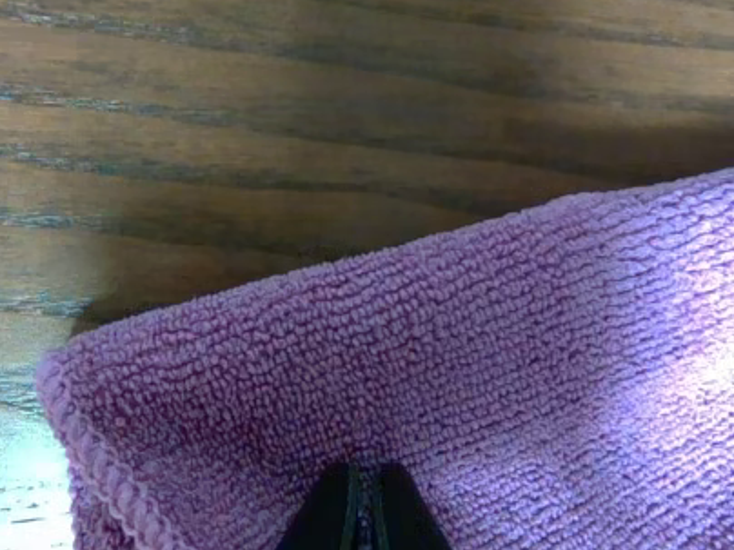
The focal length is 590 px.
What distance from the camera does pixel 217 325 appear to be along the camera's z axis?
0.287 ft

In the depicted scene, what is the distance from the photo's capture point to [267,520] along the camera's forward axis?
3.48 inches

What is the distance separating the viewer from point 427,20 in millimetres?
105

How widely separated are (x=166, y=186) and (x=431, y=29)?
54 mm

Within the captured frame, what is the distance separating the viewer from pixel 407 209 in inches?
4.21

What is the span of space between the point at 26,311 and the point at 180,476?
38 millimetres

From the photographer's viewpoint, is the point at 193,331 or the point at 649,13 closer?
the point at 193,331

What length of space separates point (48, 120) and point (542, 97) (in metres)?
0.086

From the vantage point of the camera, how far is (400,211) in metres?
0.107

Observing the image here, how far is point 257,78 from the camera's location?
10.0cm

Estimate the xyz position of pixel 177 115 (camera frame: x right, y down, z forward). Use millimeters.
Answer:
(-32, -26, 98)

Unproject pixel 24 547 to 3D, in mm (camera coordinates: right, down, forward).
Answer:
(-58, 46, 97)

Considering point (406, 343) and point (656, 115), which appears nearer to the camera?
point (406, 343)

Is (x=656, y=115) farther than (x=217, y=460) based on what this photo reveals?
Yes

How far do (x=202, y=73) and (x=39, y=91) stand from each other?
0.084 feet

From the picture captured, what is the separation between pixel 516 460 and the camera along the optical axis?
100mm

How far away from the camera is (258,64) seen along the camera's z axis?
3.92 inches

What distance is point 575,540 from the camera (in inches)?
3.92

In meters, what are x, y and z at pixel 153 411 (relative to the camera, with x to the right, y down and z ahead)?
(-0.031, 0.020, 0.085)

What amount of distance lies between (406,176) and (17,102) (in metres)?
0.065

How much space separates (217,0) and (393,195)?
44mm
